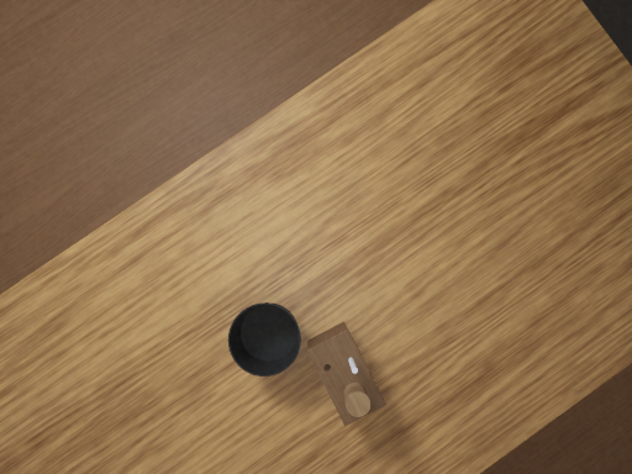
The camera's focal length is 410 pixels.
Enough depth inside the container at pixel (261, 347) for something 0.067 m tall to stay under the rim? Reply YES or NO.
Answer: NO
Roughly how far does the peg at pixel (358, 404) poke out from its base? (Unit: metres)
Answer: 0.031
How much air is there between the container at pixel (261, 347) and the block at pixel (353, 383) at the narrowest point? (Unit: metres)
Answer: 0.008
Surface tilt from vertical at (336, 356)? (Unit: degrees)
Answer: 90
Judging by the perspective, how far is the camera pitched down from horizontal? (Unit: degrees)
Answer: 87
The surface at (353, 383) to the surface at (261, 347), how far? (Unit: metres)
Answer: 0.123
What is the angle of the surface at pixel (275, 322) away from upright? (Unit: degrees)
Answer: 90
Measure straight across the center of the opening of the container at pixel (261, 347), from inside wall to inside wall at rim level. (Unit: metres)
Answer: 0.078
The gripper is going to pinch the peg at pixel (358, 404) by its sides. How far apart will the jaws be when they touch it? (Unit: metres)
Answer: 0.025
